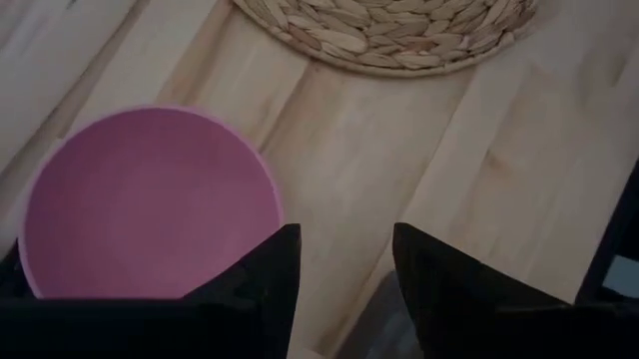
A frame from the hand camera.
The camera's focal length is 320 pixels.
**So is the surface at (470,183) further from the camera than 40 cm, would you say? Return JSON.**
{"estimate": false}

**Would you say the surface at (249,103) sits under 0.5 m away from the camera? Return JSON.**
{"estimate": true}

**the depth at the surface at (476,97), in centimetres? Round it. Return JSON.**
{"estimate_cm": 28}

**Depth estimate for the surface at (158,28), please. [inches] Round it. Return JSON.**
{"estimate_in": 10}

